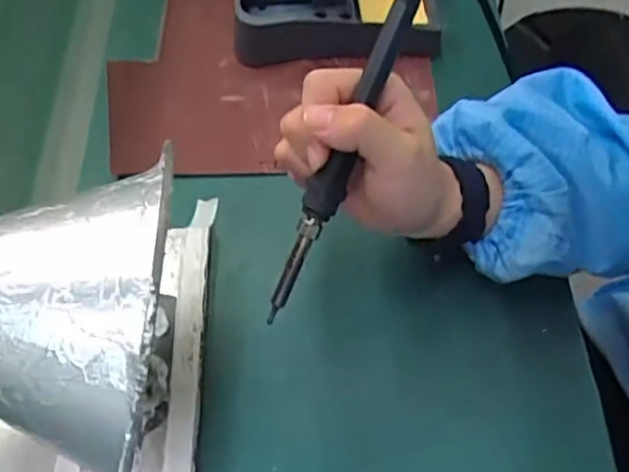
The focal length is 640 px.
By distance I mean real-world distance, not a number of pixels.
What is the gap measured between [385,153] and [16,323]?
181mm

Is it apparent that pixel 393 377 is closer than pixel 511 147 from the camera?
No

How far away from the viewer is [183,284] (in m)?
0.43

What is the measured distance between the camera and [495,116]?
368mm

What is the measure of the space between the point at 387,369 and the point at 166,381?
0.465 feet

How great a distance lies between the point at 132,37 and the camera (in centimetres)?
93.1

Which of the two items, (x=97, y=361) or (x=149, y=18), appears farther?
(x=149, y=18)

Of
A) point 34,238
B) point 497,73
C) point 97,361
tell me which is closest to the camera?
point 97,361

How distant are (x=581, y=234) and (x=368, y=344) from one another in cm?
15.2

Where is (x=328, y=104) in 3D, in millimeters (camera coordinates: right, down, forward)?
(7, -65, 319)

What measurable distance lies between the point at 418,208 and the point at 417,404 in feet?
0.45

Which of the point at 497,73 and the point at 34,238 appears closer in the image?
the point at 34,238

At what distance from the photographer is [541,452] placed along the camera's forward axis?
384 millimetres

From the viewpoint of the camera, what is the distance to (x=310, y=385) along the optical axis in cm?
41.5

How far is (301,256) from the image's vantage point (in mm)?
344

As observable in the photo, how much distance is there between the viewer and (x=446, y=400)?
0.41 meters

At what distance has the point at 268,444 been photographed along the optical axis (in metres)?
0.39

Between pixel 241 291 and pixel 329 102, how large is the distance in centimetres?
16.7

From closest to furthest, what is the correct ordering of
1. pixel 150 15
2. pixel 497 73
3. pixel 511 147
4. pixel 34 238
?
pixel 34 238 → pixel 511 147 → pixel 497 73 → pixel 150 15

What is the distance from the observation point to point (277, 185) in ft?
1.57

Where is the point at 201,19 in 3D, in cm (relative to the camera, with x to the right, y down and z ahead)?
(-11.0, -21.1, 62.1)

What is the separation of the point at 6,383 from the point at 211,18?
18.28 inches

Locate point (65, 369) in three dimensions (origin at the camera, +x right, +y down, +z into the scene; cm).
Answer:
(-9.6, 5.2, 24.5)
